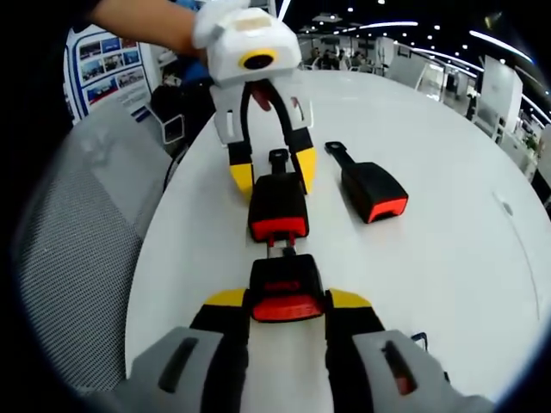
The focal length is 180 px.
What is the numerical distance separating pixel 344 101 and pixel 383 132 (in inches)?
8.67

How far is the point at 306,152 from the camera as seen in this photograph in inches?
7.03

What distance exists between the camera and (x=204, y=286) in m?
0.140

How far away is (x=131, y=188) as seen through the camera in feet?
0.673

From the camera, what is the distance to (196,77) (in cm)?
71.9

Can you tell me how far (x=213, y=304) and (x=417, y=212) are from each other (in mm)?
213

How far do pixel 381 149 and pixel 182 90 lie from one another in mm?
1112

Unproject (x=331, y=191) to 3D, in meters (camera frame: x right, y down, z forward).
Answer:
(0.056, -0.022, 0.200)

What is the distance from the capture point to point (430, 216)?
0.524ft

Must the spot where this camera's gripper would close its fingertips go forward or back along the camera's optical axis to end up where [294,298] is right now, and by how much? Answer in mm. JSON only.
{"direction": "back", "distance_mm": 19}

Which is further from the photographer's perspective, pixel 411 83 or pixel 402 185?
pixel 411 83

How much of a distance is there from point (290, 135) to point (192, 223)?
0.472ft

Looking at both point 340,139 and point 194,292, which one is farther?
point 340,139

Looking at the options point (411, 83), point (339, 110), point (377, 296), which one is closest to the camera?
point (377, 296)

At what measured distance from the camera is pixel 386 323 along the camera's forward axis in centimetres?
10.4

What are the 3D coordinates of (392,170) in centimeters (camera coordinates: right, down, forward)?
(15.4, -5.6, 21.6)

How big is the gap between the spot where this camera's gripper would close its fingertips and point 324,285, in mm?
31

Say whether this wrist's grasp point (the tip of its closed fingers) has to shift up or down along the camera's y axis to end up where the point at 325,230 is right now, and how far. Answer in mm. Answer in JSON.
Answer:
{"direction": "up", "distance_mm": 43}

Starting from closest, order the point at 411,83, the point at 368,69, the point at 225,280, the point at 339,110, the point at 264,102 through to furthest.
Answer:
the point at 225,280, the point at 264,102, the point at 339,110, the point at 411,83, the point at 368,69

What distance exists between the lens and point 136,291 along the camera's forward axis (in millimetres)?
135

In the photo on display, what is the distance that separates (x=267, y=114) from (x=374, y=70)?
540.5 centimetres

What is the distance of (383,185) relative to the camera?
6.18 inches

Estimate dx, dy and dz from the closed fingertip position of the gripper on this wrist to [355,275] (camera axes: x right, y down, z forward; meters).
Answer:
(0.057, -0.008, 0.009)

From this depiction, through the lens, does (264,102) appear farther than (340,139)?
No

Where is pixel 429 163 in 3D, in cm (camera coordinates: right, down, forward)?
(24.9, -8.0, 22.4)

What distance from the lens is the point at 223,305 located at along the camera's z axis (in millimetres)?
83

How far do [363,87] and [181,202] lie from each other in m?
0.826
